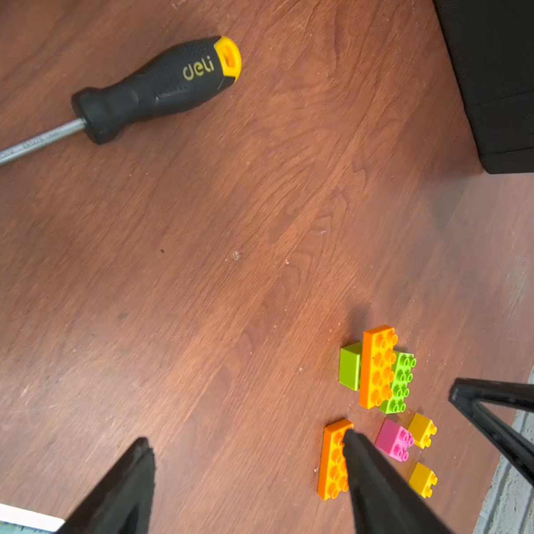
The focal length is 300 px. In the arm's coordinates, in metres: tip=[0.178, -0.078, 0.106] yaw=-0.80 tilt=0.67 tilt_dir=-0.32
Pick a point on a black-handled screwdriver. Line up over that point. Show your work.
Black-handled screwdriver: at (155, 88)
Going straight down, the gripper lands at: (153, 336)
Gap right in the image ≈ 0.003 m
Gap up in the image ≈ 0.122 m
Image right, in the arm's axes = (cos(yaw), sin(yaw)) = (cos(-0.80), sin(-0.80)) = (0.697, -0.717)
Image up, in the arm's axes = (-sin(yaw), cos(yaw)) = (0.717, 0.697)
Move = gap right × image right + gap up × image up = 0.003 × (0.697, -0.717) + 0.122 × (0.717, 0.697) = (0.090, 0.083) m
Target = tip + move = (0.178, -0.078) + (0.090, 0.083) = (0.268, 0.005) m
Length of the move = √(0.090² + 0.083²) = 0.122 m
Lined up to begin with (within 0.02 m)? 0.122 ≥ 0.02, so no
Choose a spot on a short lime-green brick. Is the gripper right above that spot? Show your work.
Short lime-green brick: at (349, 366)
Going straight down, the gripper lands at: (153, 336)
Gap right in the image ≈ 0.168 m
Gap up in the image ≈ -0.061 m
Image right, in the arm's axes = (cos(yaw), sin(yaw)) = (cos(-0.80), sin(-0.80)) = (0.697, -0.717)
Image up, in the arm's axes = (-sin(yaw), cos(yaw)) = (0.717, 0.697)
Move = gap right × image right + gap up × image up = 0.168 × (0.697, -0.717) + (-0.061) × (0.717, 0.697) = (0.073, -0.163) m
Target = tip + move = (0.178, -0.078) + (0.073, -0.163) = (0.251, -0.241) m
Length of the move = √(0.073² + (-0.163)²) = 0.179 m
Lined up (within 0.02 m)? 0.179 ≥ 0.02, so no
